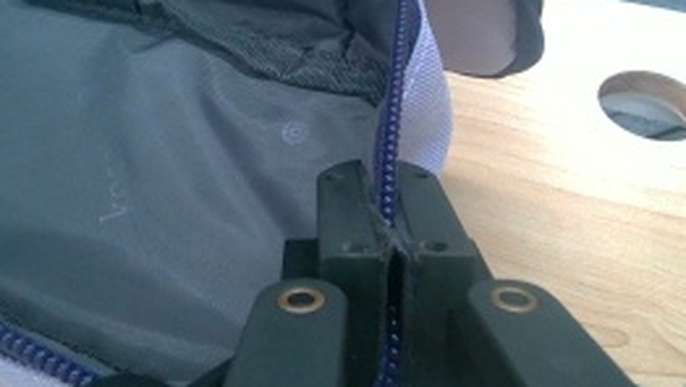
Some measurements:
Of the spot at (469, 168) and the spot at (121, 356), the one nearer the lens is the spot at (121, 356).
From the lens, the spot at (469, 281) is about 0.074 metres away.
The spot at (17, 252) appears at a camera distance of 0.119 metres.
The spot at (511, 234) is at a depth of 0.238 metres.
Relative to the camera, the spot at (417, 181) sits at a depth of 0.094 metres.
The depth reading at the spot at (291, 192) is 0.130 metres.
